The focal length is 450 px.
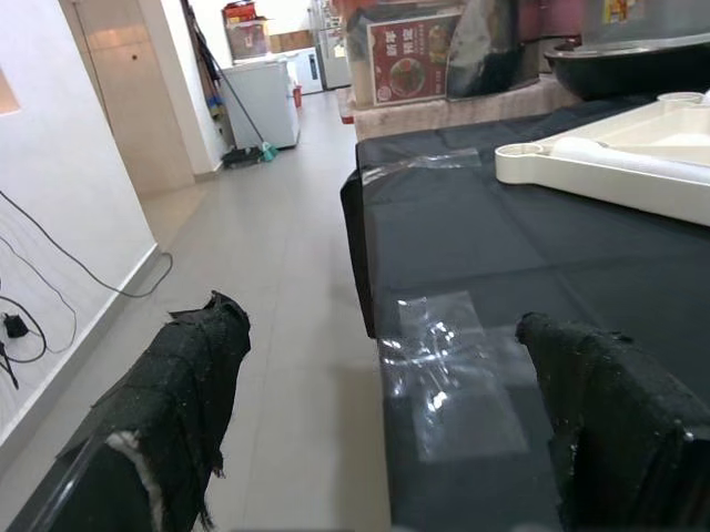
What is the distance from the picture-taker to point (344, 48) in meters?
1.072

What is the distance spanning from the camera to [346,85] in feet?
3.765

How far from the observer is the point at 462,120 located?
1076 millimetres

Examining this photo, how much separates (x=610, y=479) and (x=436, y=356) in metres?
0.218

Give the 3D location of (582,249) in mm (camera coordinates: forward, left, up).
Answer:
(378, -187, 12)

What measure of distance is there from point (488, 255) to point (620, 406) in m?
0.331

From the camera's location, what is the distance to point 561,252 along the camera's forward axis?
1.251ft

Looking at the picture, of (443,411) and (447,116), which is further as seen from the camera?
(447,116)

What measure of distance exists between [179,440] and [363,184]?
557 mm

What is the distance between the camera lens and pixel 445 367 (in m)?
0.276

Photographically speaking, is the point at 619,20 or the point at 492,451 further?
the point at 619,20

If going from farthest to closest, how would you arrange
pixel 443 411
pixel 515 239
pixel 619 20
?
pixel 619 20, pixel 515 239, pixel 443 411

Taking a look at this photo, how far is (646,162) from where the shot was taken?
0.431 m

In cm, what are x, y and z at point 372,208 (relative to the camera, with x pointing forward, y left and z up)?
(52.1, -1.5, 6.3)

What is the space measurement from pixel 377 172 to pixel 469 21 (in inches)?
24.24

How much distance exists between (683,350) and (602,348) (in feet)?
0.783

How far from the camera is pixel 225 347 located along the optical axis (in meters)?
0.089

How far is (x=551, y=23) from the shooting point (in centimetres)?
104.1

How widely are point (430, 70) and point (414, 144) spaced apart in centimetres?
41.4

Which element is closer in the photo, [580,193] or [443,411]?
[443,411]

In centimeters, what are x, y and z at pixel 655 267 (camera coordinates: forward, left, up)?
(34.2, -22.3, -0.3)

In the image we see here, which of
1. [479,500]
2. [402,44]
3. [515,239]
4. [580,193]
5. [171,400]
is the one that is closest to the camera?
[171,400]

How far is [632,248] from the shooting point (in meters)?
0.370
